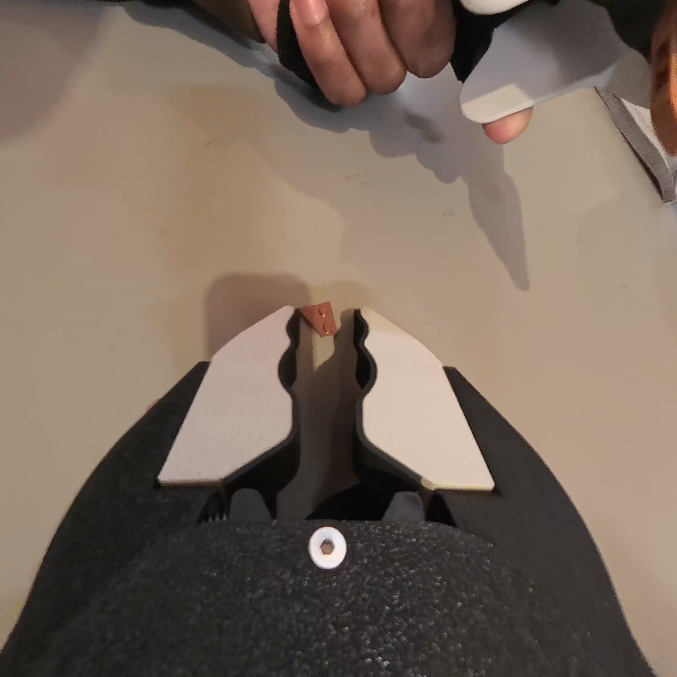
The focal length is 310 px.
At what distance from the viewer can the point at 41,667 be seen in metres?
0.038

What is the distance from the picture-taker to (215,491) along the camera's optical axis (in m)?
0.062

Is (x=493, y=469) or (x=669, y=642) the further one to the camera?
(x=669, y=642)

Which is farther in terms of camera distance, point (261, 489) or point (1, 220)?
point (1, 220)

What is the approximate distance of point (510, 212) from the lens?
173 mm

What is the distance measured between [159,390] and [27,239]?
0.091 meters

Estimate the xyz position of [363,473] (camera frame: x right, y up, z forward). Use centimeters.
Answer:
(0.6, -3.3, 7.6)

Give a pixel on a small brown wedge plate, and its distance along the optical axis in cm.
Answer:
[321, 319], 14.4 cm

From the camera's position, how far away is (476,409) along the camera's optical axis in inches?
3.24

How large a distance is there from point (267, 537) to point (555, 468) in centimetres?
15.5

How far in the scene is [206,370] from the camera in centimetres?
9.0

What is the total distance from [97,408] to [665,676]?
0.269m

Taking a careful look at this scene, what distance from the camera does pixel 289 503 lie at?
5.19 inches

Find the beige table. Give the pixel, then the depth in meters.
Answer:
(118, 221), 0.140 meters

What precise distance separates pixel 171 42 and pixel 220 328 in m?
0.160

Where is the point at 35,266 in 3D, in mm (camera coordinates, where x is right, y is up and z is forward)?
(-134, 32, 132)

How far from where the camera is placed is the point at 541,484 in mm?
66

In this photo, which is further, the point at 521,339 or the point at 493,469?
the point at 521,339

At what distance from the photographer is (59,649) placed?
0.039 m
